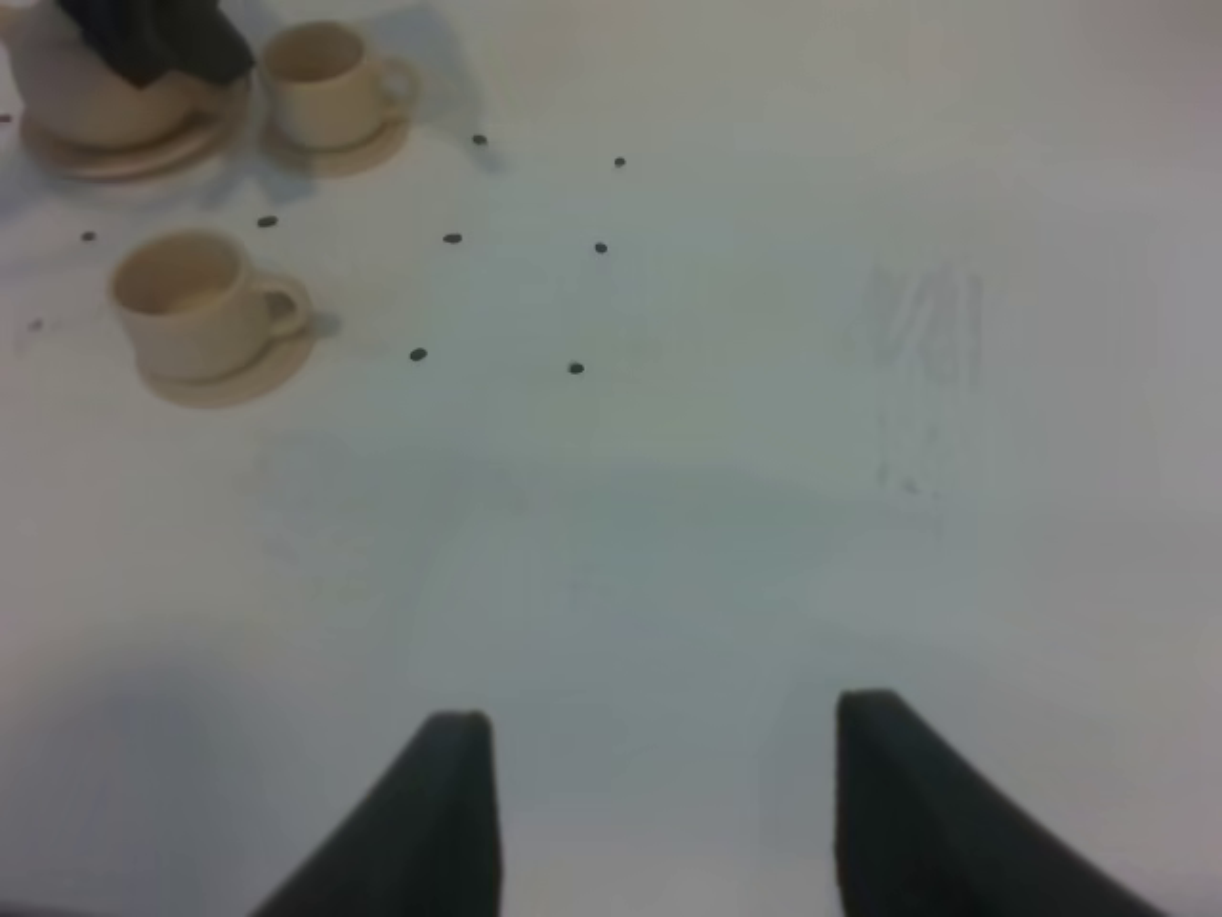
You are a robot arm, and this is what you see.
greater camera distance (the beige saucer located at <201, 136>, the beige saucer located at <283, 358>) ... the beige saucer located at <201, 136>
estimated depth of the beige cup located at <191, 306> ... 465mm
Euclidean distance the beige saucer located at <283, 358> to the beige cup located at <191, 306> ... 41mm
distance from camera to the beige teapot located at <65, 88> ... 488mm
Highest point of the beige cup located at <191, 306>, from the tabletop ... 44mm
